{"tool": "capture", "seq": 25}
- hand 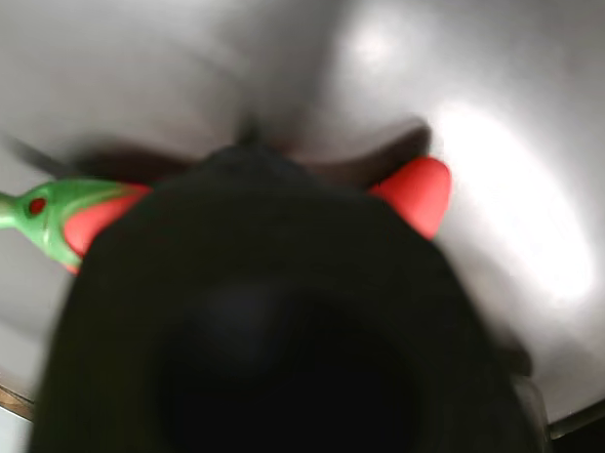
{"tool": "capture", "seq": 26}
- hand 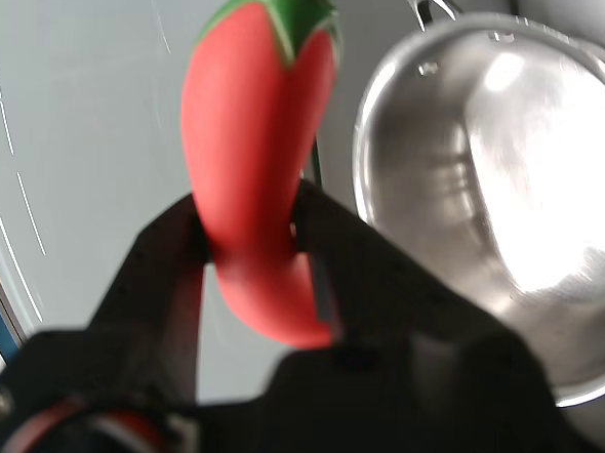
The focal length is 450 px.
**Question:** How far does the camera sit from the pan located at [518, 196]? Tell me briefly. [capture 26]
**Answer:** Somewhere near 28.2 cm.

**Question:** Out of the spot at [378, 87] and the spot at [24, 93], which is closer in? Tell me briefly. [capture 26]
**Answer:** Should be the spot at [378, 87].

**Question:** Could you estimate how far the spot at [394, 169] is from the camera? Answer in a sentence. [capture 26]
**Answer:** That's 28.9 cm.

